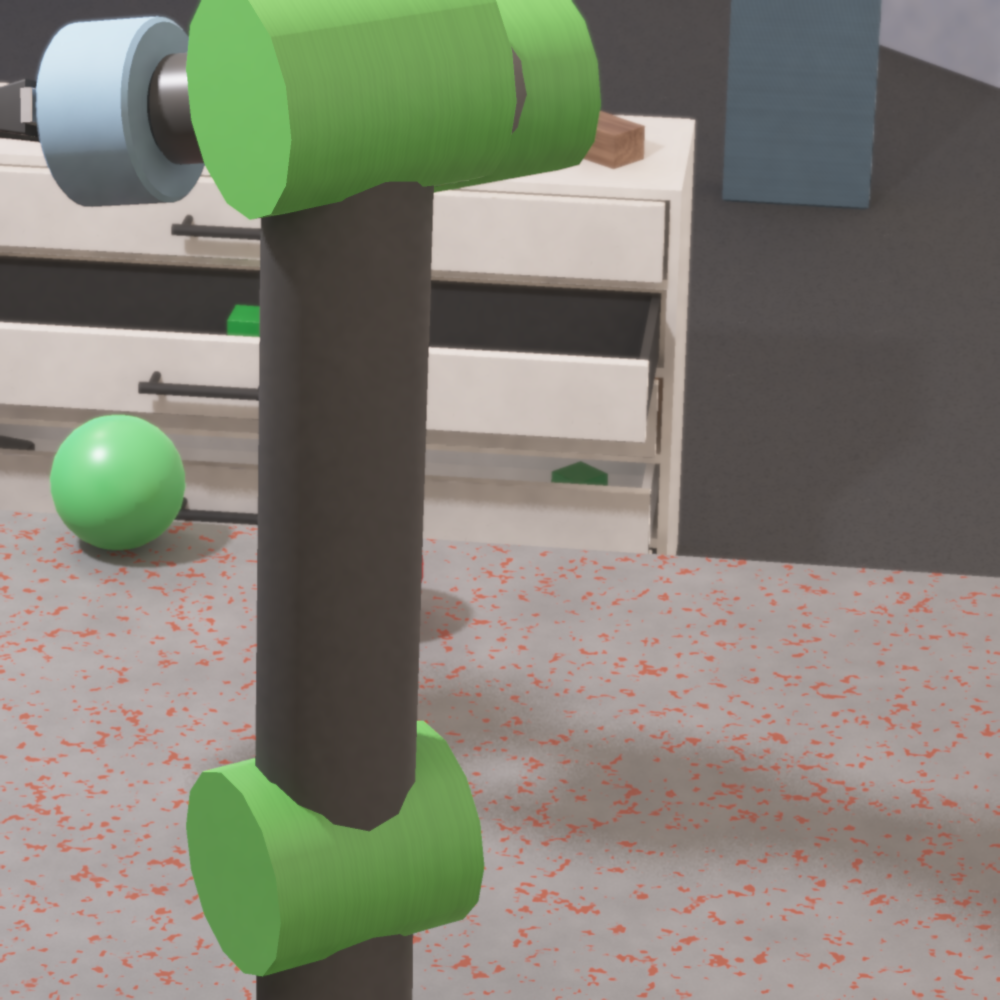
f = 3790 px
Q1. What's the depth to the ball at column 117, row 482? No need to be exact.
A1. 2.0 m

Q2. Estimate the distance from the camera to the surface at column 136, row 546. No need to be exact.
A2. 2.1 m

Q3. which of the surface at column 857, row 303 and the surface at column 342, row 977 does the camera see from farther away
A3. the surface at column 857, row 303

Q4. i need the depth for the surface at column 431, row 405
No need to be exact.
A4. 3.3 m

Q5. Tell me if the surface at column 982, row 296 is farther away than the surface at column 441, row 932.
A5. yes

